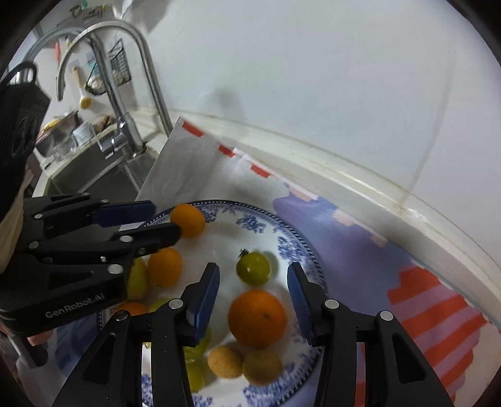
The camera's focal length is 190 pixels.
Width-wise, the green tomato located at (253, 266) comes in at 2.8 cm.
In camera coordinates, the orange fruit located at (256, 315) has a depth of 11.1 cm.
